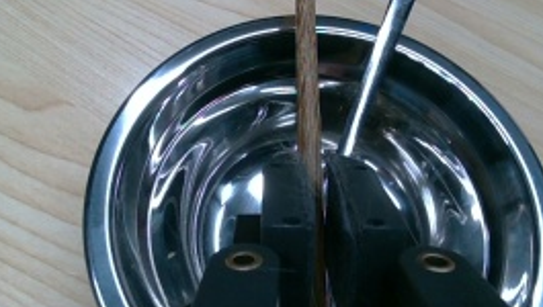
The spot at pixel (398, 82) or the spot at pixel (341, 244), farther from camera? Answer in a sentence. Answer: That would be the spot at pixel (398, 82).
Checking: how far is the spot at pixel (191, 232) from my camera right now (m)? Tell me briefly. Answer: 0.154 m.
Checking: how far is the spot at pixel (68, 76) from my camera right now (m)? Tell me briefly. Answer: Estimated at 0.203 m.
If you stretched a string from the spot at pixel (330, 97) straight to the spot at pixel (398, 82), how long would it be (m)? Tell me briefly. Answer: Estimated: 0.025 m.
